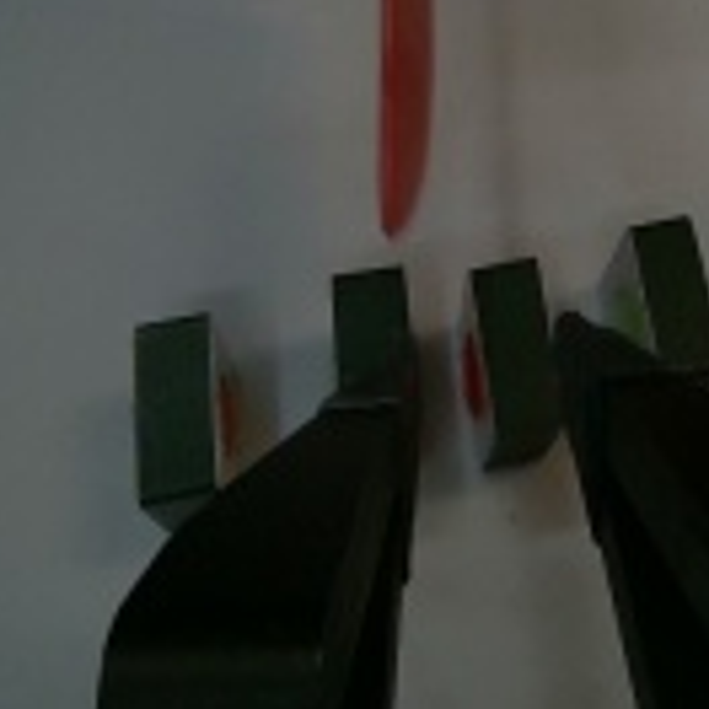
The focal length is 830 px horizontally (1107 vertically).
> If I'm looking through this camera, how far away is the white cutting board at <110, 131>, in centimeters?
Roughly 27.0 cm
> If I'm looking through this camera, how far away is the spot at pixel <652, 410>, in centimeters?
Roughly 10.0 cm
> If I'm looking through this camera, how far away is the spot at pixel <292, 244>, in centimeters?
Roughly 25.9 cm
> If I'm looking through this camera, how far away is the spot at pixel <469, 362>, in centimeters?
Roughly 23.1 cm
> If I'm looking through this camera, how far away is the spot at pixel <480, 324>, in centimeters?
Roughly 21.3 cm
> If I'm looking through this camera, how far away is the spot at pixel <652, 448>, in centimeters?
Roughly 9.3 cm
